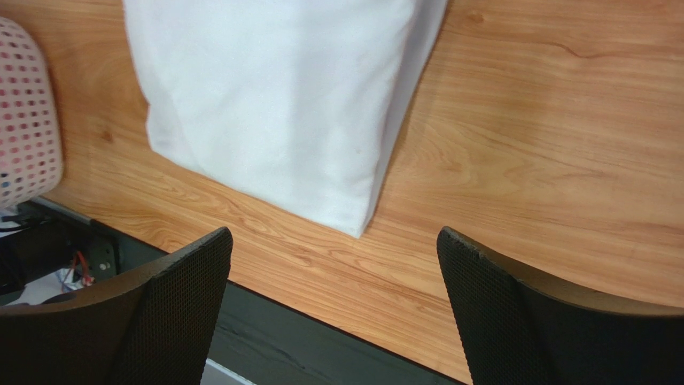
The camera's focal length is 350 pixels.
Distance the end effector must still advance to draw even with the white perforated plastic basket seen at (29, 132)? A rough figure will do.
Roughly 19 cm.
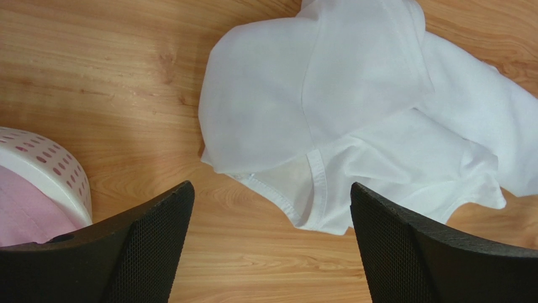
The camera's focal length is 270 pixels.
Distance the end effector must still advance to draw even with the white cloth seen at (322, 76)? A rough figure will do.
Roughly 12 cm.
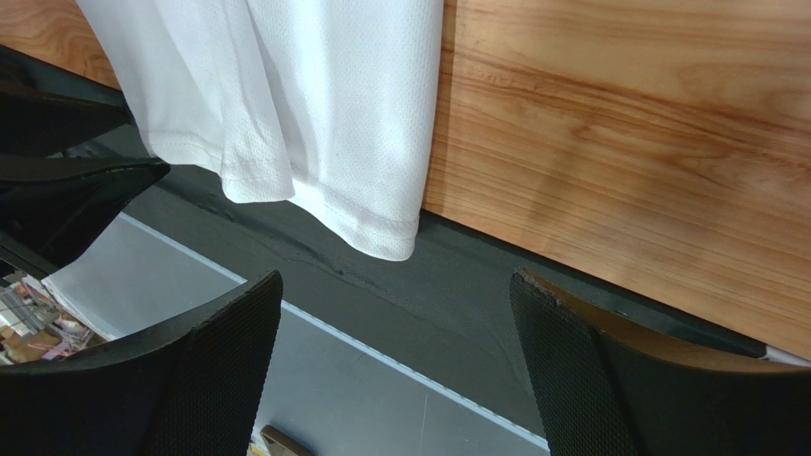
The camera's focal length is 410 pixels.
Distance the end effector must still advance to draw even with the white t-shirt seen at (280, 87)? A rough figure will do.
Roughly 7 cm.
